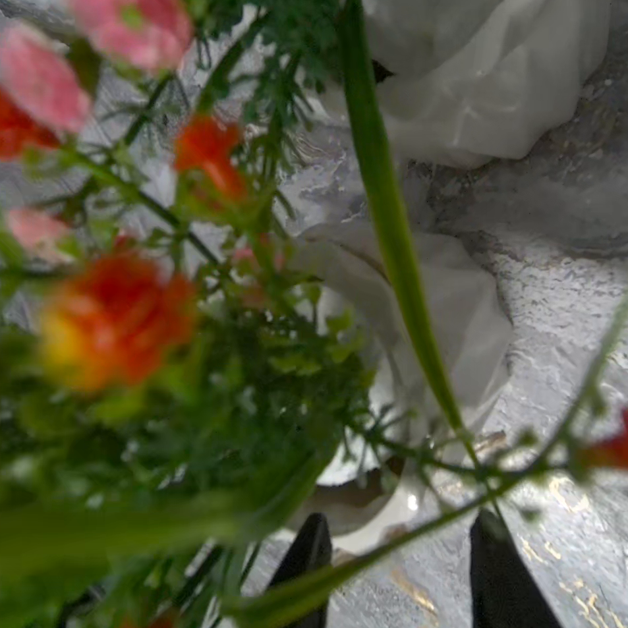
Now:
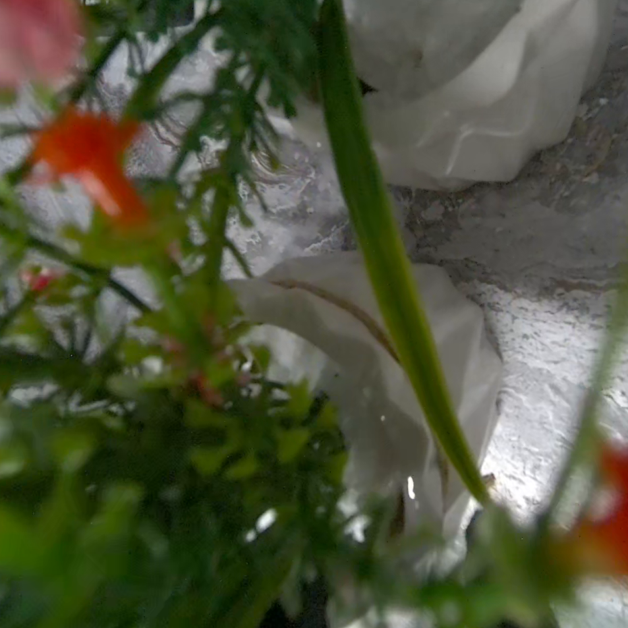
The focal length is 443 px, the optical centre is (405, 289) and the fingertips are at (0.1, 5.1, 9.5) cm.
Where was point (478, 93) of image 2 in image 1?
[471, 73]
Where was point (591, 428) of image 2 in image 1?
[593, 387]
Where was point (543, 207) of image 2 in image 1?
[552, 182]
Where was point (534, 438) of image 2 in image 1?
[541, 398]
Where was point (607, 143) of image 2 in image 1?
[612, 121]
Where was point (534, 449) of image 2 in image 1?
[541, 408]
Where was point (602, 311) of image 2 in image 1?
[606, 278]
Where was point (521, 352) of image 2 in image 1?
[530, 317]
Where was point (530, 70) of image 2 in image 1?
[517, 52]
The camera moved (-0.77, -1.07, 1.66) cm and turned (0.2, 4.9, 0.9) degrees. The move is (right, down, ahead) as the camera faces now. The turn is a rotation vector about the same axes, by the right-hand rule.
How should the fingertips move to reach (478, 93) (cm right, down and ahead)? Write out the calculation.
In image 1: (471, 73)
Lens distortion: small
With the camera's turn undone = (471, 73) rotated by (-0.2, -4.9, -0.9) degrees = (429, 76)
Parallax in x = 429 - 478 = -49 px
Pixels from centre = 429 - 405 = 24 px
Depth = (focal length * move right - pixels from centre * move ahead) / parallax = (443 * (-0.77) - 24 * 1.66) / (-49) = (-341.11 - 39.84) / (-49) = -380.95 / (-49) = 7.8 cm
Right of the camera: about 1.3 cm
Down from the camera: about -3.2 cm
Offset = (right, down, depth) - fingertips = (1.3, -3.2, 7.8) - (0.1, 5.1, 9.5) = (1.2, -8.3, -1.7) cm
Between the fingers? no
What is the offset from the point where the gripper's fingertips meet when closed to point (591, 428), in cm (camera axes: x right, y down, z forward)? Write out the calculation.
In image 1: (593, 387)
Lens distortion: small
With the camera's turn undone = (593, 387) rotated by (-0.2, -4.9, -0.9) degrees = (551, 383)
Parallax in y = 383 - 428 = -45 px
Pixels from centre = 383 - 289 = 94 px
Depth = (focal length * move down - pixels from centre * move ahead) / parallax = (443 * (-1.07) - 94 * 1.66) / (-45) = (-474.01 - 156.04) / (-45) = -630.05 / (-45) = 14.0 cm
Right of the camera: about 5.9 cm
Down from the camera: about 4.1 cm
Offset = (right, down, depth) - fingertips = (5.9, 4.1, 14.0) - (0.1, 5.1, 9.5) = (5.8, -1.0, 4.5) cm
Between the fingers? no
